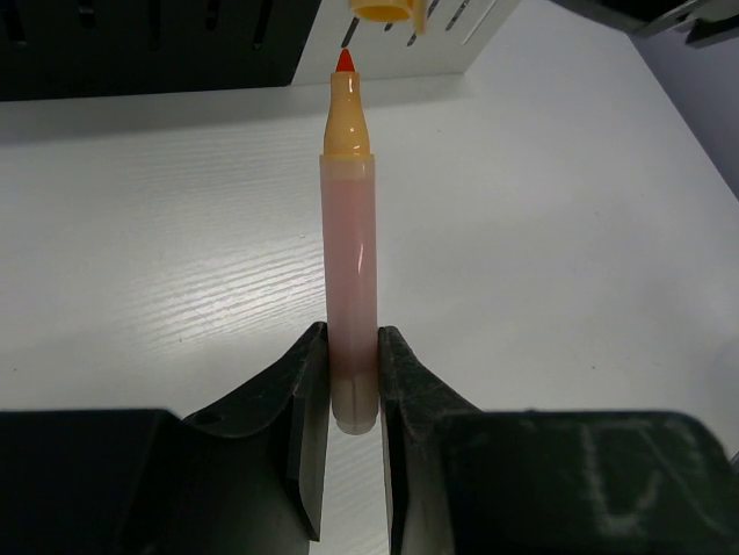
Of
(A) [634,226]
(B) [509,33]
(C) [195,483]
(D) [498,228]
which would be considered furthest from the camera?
(B) [509,33]

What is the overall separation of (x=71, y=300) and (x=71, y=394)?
0.150ft

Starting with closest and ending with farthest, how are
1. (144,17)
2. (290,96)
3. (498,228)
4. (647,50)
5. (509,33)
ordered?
(144,17) < (290,96) < (498,228) < (509,33) < (647,50)

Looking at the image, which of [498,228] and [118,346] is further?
[498,228]

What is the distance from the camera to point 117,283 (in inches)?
9.11

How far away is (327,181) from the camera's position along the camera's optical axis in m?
0.112

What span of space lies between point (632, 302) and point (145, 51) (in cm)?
41.4

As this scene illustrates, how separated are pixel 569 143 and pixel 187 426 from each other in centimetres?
49.4

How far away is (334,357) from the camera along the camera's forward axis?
11.2cm

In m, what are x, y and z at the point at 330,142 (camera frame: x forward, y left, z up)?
(0.111, 0.010, 0.033)

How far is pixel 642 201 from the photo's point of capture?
47.1cm

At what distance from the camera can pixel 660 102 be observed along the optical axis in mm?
582

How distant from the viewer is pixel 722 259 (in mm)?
494

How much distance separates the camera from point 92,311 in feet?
0.726

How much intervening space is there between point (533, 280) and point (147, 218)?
275 millimetres

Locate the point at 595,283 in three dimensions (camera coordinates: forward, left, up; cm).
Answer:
(38.7, -19.5, -0.6)

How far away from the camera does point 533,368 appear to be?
32.1 centimetres

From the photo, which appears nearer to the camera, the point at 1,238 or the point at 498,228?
the point at 1,238

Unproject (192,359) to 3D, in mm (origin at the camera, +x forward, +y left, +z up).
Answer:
(232, 91, -42)

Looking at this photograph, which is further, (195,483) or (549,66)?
(549,66)

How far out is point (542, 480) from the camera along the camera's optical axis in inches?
1.23

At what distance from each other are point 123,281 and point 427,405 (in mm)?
205

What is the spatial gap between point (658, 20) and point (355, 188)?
0.082m
